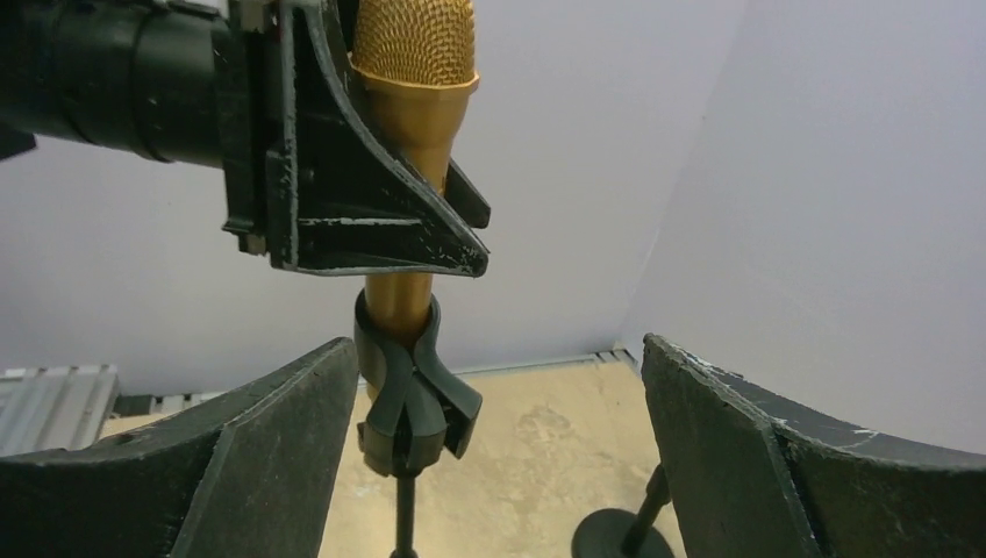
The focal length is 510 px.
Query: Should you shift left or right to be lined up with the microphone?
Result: left
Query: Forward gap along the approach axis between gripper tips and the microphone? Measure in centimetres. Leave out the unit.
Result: 9.0
